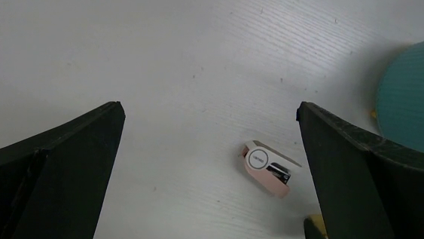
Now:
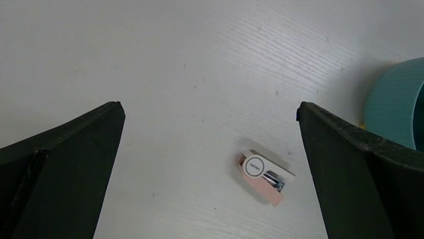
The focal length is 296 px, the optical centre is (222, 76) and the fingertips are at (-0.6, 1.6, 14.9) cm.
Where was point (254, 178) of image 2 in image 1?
[258, 171]
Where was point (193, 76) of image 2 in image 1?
[192, 66]
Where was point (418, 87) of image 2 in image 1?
out of view
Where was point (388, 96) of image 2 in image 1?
[402, 81]
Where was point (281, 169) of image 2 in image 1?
[286, 160]
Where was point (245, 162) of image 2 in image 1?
[248, 154]
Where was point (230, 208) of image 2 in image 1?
[234, 201]
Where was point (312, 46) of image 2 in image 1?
[318, 28]
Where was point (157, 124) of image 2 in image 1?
[156, 117]
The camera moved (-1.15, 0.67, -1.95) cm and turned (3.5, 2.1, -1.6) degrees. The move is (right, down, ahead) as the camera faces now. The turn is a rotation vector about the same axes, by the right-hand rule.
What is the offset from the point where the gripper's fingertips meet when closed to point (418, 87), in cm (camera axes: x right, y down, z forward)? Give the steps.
Same point in image 1: out of view, so can't triangulate
Estimated depth ≈ 28.3 cm
Right of the camera ≈ 19.0 cm
Down from the camera ≈ 1.1 cm
Offset = (right, down, depth) - fingertips = (19.0, 1.1, 28.3) - (-0.6, 1.6, 14.9) = (19.6, -0.5, 13.4) cm
Between the fingers? no
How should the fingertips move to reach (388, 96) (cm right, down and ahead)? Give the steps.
Same point in image 1: (402, 81)
Lens distortion: small
With the camera's turn undone = (402, 81) rotated by (-3.5, -2.1, 1.6) degrees = (388, 104)
Shift in y = 104 - 96 = 8 px, too small to triangulate
Estimated depth ≈ 31.9 cm
Right of the camera ≈ 18.2 cm
Down from the camera ≈ 2.1 cm
Offset = (right, down, depth) - fingertips = (18.2, 2.1, 31.9) - (-0.6, 1.6, 14.9) = (18.8, 0.5, 17.0) cm
Between the fingers? no
